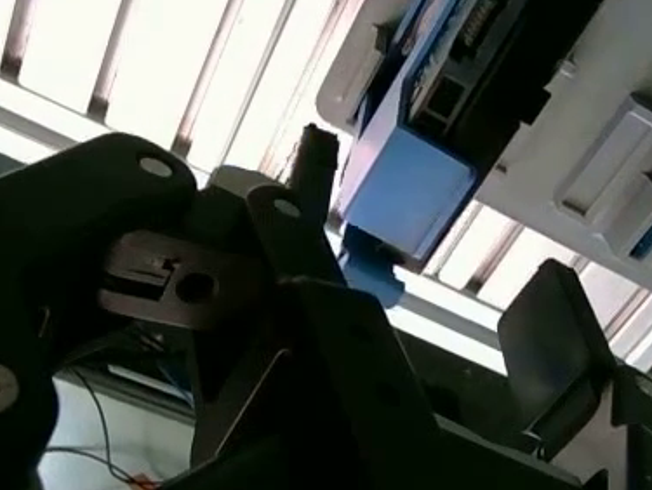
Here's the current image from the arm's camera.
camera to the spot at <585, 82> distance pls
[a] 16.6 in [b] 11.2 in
[b] 11.2 in
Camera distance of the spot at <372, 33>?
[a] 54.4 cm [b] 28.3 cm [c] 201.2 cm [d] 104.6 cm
[b] 28.3 cm
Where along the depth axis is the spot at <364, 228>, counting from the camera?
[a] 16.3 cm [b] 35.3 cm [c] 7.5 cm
[a] 16.3 cm
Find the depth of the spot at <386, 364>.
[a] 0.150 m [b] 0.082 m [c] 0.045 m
[b] 0.082 m
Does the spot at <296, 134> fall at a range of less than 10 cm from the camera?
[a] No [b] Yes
[a] No
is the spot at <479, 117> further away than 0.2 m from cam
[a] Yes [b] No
[b] No
